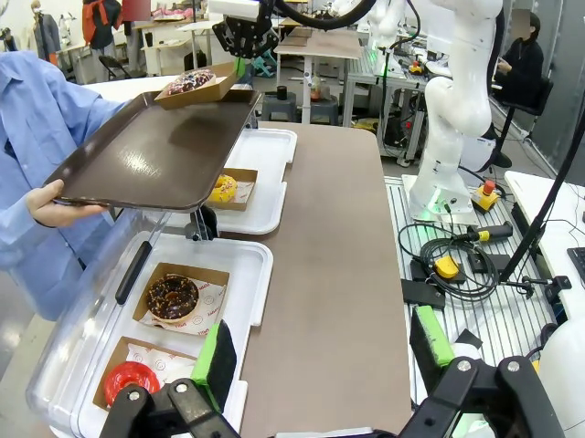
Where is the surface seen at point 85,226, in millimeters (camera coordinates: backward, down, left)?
(-591, 6, 424)

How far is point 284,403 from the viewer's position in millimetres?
439

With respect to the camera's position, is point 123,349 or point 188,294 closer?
point 123,349

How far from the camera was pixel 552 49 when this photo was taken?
2.14 meters

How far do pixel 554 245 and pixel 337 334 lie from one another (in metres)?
0.79

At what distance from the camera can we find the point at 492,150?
2026 mm

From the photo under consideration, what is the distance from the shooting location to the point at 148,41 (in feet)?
10.75

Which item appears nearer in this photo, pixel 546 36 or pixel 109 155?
pixel 109 155

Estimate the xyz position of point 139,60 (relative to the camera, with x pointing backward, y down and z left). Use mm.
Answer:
(-3768, -2200, 2053)

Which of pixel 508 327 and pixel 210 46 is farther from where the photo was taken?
pixel 210 46

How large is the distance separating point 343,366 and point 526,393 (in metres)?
0.45

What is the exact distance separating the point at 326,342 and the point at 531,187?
1019mm

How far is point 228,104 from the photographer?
2.081 ft

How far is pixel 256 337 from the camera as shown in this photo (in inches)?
20.51

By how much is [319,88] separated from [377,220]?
1.98m

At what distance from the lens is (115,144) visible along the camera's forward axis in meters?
0.53

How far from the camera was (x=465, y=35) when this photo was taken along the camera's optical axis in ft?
2.00
